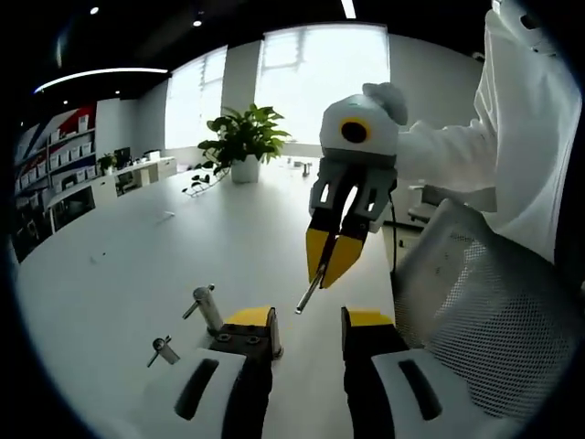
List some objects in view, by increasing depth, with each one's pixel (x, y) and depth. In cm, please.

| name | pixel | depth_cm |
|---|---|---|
| green potted plant | [249, 137] | 74.2 |
| white cabinet | [167, 167] | 249.7 |

